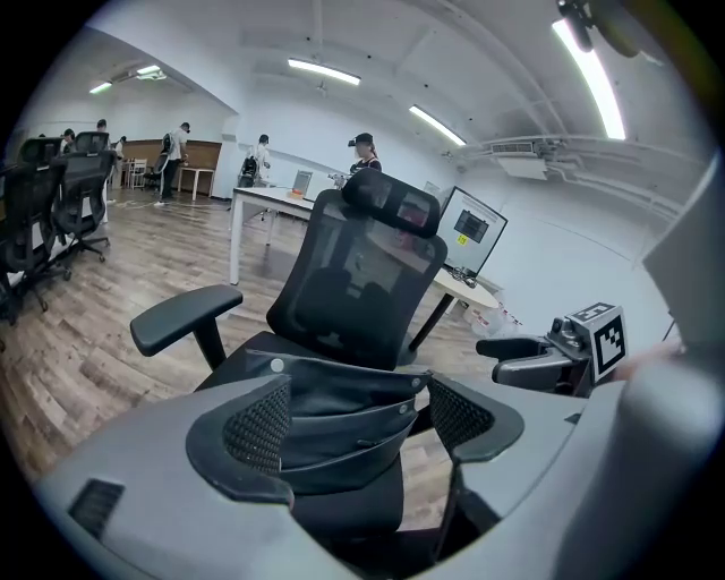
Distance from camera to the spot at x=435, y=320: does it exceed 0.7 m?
Yes

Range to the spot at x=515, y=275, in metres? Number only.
2.354

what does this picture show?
it shows a wide fisheye view of an office-like room with a black mesh chair up close and people working in the background.

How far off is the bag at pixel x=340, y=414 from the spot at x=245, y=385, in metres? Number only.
0.229

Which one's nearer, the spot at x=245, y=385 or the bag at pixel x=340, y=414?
spot at x=245, y=385

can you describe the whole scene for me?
it's a fisheye view of a bright room with white walls, a wood-look floor and long ceiling lights. a black mesh office chair sits in the middle, with tables and more black chairs further back. several people are standing around in the background.

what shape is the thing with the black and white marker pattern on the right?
it's shaped like a cube.

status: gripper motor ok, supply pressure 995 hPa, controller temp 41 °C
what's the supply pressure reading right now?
the supply pressure is 995 hPa.

